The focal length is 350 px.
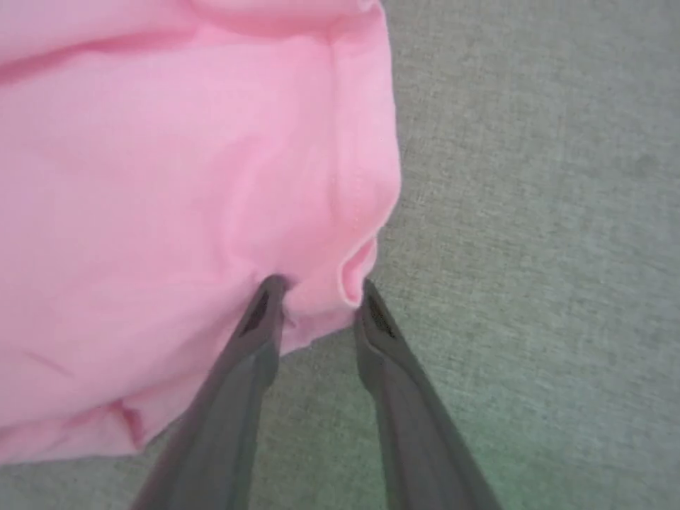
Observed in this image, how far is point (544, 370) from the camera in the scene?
0.099 metres

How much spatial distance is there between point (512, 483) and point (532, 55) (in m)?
0.132

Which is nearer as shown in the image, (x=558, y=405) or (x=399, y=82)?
(x=558, y=405)

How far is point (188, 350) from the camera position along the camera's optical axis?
0.302 ft

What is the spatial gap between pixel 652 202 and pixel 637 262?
0.067 feet

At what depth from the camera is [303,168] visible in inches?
4.14

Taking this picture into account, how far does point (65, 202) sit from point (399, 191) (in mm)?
104

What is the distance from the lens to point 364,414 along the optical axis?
3.73 inches

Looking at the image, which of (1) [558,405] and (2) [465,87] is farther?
(2) [465,87]

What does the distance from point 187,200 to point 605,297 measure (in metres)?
0.124

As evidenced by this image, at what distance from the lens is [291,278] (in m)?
0.097

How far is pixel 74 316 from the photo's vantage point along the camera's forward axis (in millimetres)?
93

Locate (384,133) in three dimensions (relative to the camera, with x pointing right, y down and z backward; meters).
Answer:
(0.013, -0.036, -0.105)

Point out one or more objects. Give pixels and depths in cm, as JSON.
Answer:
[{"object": "garment", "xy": [100, 212], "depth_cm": 10.0}]

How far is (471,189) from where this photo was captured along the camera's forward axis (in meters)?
0.110

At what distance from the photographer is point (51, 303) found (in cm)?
9.4

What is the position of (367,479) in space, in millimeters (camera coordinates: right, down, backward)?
(7, 59, -92)
